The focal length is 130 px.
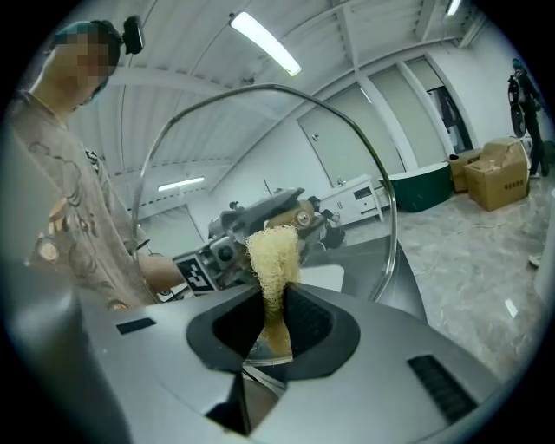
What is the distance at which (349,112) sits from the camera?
6.673 ft

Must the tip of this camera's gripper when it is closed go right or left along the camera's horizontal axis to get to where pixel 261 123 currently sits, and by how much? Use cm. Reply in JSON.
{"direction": "left", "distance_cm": 36.1}

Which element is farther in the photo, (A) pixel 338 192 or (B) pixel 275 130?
(B) pixel 275 130

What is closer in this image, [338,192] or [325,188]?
[338,192]

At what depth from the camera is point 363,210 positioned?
203.0cm

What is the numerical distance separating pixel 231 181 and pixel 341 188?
3.377m

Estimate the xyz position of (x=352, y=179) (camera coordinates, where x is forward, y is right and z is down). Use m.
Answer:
(2.481, 1.590, -0.852)

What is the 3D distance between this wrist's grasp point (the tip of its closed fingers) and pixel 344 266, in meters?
0.384

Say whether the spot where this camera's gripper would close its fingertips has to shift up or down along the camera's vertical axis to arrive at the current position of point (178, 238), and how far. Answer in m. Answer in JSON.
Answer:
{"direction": "down", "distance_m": 0.637}

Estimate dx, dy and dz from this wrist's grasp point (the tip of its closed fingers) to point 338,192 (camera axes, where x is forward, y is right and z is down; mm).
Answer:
(2068, 1097, -539)

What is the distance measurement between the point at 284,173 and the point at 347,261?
9.982ft

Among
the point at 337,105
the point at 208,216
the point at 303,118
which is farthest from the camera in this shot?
the point at 208,216

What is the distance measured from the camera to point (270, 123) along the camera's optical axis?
264.9 cm

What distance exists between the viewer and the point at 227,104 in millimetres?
1715

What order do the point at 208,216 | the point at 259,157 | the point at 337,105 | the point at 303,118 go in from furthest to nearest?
the point at 208,216 > the point at 259,157 > the point at 303,118 > the point at 337,105

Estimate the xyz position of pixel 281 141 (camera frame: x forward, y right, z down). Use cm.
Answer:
(291.0, 10.6, -188.4)

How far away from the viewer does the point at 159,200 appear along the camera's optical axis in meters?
3.593

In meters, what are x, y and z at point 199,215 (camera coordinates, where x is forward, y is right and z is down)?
(4.462, -2.858, -0.148)

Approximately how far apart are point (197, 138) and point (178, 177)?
1350 mm

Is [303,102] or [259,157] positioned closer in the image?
[303,102]

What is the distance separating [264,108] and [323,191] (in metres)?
2.106

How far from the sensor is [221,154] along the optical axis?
320.8 cm

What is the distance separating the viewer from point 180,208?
4153 millimetres

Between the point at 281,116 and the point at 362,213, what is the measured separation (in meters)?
2.603

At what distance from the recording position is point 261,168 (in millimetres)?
3435

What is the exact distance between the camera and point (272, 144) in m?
3.036

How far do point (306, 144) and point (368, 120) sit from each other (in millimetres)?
1393
